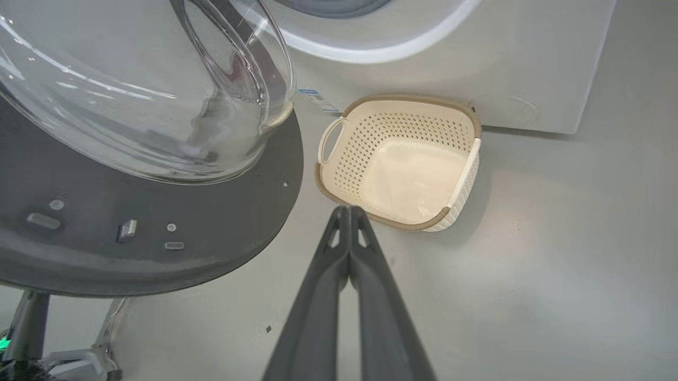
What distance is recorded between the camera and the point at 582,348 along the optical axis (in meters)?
0.329

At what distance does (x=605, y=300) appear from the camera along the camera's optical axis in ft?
1.080

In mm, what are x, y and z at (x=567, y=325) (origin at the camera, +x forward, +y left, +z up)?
(348, -317, -157)

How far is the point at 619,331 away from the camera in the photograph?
31.0cm

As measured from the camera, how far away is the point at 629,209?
342mm

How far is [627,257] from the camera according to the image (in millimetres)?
328

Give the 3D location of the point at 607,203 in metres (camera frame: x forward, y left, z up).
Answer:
(0.361, -0.390, 0.013)

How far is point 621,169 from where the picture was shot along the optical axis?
362 mm

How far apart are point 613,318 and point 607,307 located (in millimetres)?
15

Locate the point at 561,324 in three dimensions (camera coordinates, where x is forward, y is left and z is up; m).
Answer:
(0.352, -0.311, -0.158)

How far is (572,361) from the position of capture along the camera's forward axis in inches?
13.03

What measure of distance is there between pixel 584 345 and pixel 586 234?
0.154m

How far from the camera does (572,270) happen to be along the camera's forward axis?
0.364 m

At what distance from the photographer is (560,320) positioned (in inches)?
13.95
